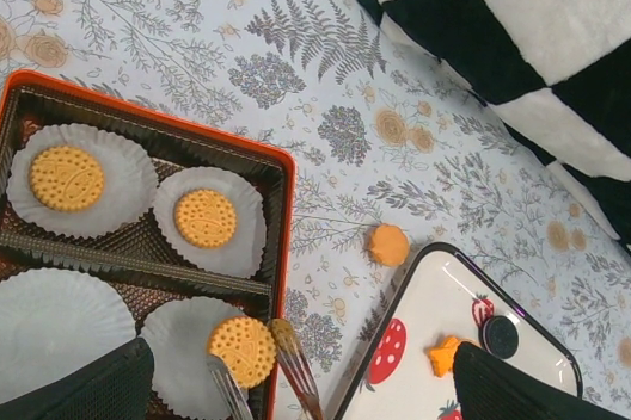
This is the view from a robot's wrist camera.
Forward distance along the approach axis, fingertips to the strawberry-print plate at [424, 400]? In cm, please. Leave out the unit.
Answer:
14.7
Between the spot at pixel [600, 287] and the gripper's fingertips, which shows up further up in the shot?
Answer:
the spot at pixel [600, 287]
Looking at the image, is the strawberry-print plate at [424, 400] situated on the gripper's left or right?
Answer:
right
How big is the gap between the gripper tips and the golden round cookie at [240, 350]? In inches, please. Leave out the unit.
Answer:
7.4
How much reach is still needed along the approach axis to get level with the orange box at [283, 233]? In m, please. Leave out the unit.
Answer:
0.198
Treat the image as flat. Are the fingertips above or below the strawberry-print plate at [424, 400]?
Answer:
above
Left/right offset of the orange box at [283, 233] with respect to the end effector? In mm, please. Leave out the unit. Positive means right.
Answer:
-19
